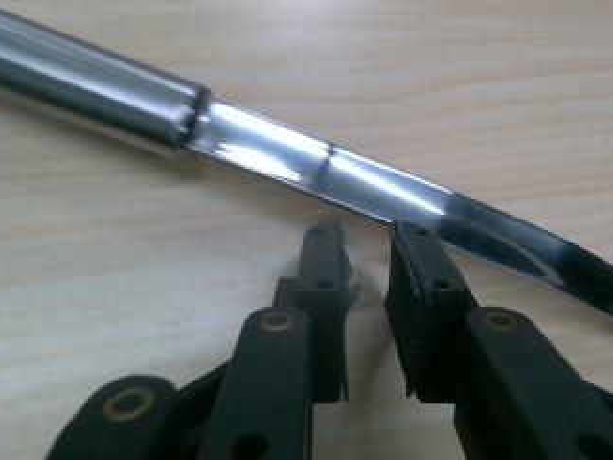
**Question:** Is the separation between the point at (405, 436) and the camera under 60 millimetres?
**Answer:** No

**Question:** In this image, which is closer: the point at (418, 244) or the point at (190, 46)?
**Answer:** point at (418, 244)

**Question:** Say the depth of the point at (33, 282). (in mm)
**Answer:** 103

**Question:** Which is nearer to us in this shot, the point at (117, 307) or the point at (372, 46)?
**Answer:** point at (117, 307)

**Question:** How far does the point at (45, 332) lie from the point of view of this shot in mm?
**Answer:** 99

